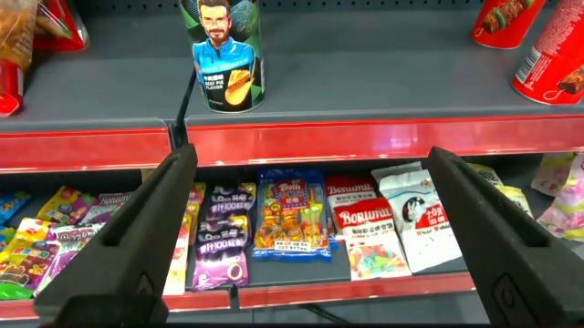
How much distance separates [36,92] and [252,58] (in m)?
0.254

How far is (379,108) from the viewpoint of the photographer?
0.976 ft

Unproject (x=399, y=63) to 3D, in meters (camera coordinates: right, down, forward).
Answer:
(0.134, -0.132, 0.372)

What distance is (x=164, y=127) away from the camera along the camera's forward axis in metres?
0.285

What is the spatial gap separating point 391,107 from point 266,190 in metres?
0.435

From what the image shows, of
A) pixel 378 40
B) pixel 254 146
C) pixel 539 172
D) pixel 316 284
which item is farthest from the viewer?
pixel 539 172

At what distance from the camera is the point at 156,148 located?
0.290 meters

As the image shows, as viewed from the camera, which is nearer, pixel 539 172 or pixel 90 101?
pixel 90 101

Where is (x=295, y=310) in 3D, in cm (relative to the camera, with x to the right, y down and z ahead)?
(1.1, 43.1, 91.9)

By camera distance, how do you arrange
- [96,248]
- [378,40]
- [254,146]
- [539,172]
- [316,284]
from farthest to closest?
[539,172] > [316,284] > [378,40] > [254,146] > [96,248]

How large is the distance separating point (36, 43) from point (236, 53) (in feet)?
1.033

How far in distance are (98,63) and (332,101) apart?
29.3 cm

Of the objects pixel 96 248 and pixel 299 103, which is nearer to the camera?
pixel 96 248

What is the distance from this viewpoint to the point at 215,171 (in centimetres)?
73.8

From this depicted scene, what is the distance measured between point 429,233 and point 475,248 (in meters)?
0.599

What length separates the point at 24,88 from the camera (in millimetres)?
336

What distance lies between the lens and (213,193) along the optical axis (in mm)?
711

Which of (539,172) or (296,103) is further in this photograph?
(539,172)

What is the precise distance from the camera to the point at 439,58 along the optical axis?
0.381 m

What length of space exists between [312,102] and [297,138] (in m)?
0.044

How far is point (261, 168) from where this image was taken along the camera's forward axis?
735 mm

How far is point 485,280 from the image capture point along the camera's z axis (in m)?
0.089

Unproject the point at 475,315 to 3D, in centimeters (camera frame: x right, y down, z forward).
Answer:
(56.2, 44.7, 91.3)
